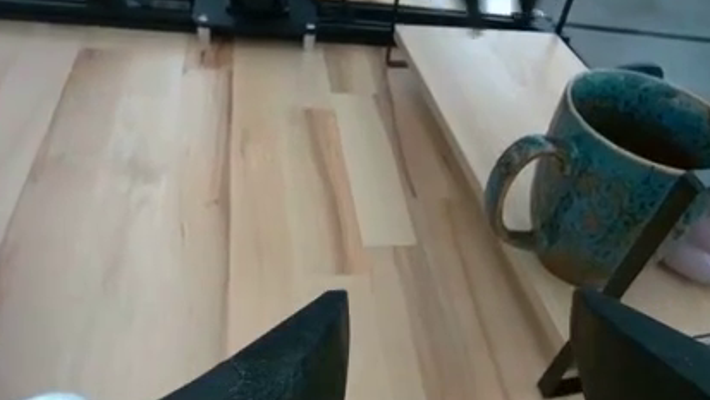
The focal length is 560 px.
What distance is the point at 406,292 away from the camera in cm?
38.2

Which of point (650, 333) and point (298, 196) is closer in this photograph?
point (650, 333)

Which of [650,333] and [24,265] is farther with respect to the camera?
[24,265]

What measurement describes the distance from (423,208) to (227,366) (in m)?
0.383

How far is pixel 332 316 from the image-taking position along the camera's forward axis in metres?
0.091

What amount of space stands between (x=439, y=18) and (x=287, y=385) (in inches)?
26.70

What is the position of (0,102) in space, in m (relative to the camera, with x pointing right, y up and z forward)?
(-0.284, 0.079, 0.482)

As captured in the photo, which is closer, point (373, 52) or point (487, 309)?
point (487, 309)

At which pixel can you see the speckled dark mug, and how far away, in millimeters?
(607, 175), 267 millimeters

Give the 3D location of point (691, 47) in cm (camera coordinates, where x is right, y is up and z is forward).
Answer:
(188.8, 85.9, 294.4)

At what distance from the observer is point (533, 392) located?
1.096ft

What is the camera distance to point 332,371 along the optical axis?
8.9 centimetres

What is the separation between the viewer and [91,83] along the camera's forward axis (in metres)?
0.517

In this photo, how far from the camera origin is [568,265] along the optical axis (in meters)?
0.319

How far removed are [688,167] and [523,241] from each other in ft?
0.356

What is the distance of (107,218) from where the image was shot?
0.403 m

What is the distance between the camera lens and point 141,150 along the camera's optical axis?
1.507ft

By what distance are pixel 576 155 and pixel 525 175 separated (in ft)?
0.479
